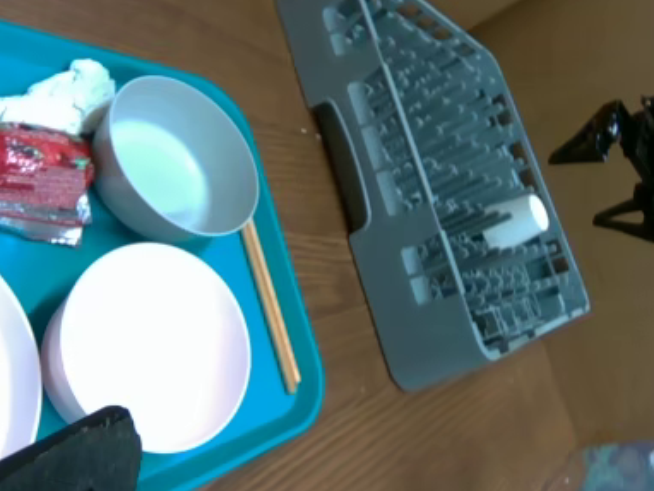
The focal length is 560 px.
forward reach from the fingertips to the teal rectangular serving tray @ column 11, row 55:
29 centimeters
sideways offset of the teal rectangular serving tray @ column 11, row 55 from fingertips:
Left by 25 centimeters
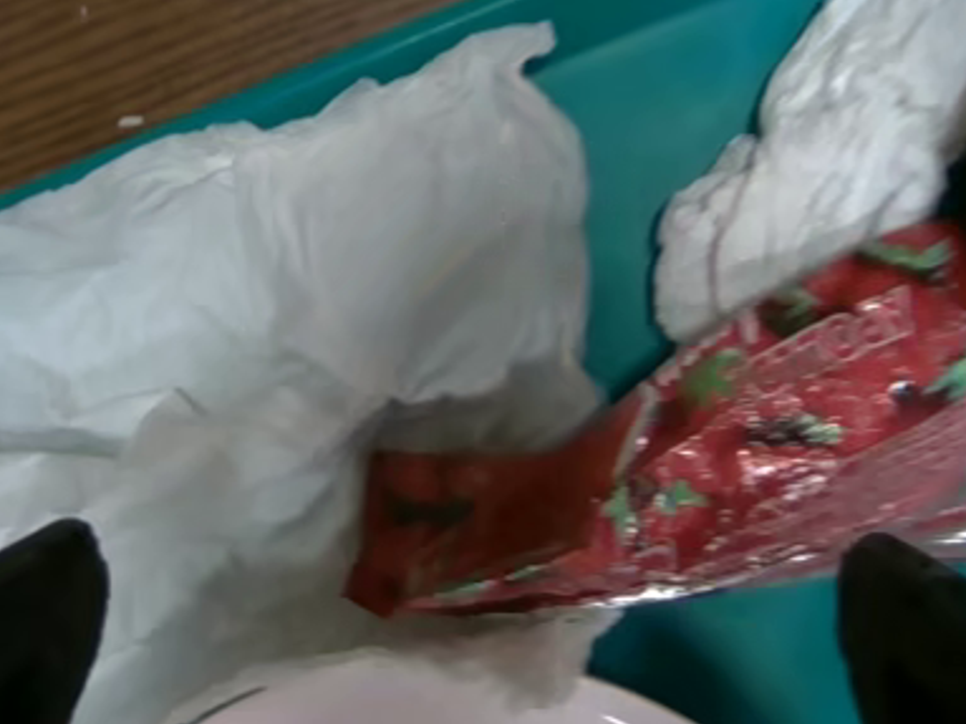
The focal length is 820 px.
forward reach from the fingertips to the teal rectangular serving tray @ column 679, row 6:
11 centimeters
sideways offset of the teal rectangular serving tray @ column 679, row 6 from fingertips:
Right by 4 centimeters
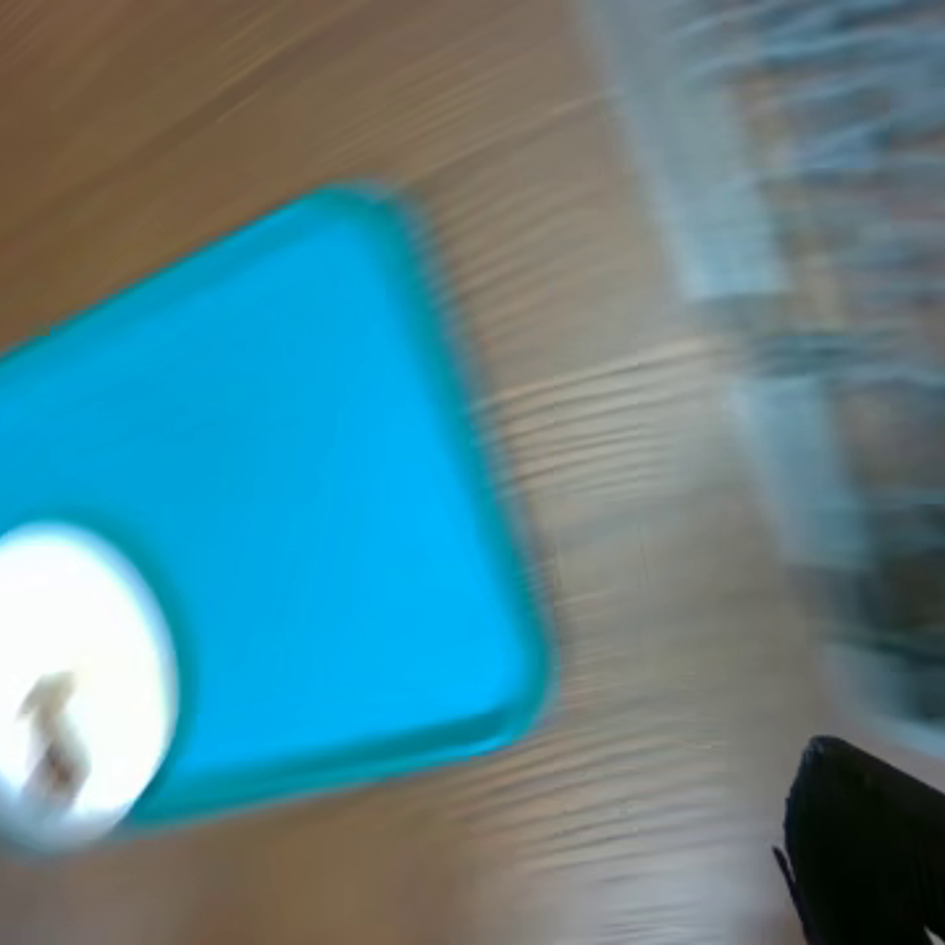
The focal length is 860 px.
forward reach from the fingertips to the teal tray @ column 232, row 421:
39 centimeters
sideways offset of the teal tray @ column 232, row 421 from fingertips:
Left by 9 centimeters
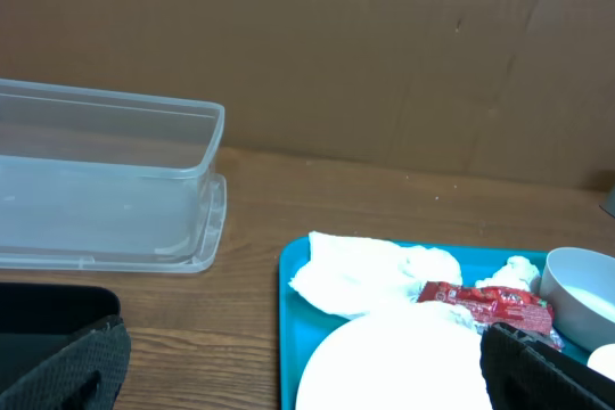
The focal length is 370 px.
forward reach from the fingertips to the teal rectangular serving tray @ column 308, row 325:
16 centimeters
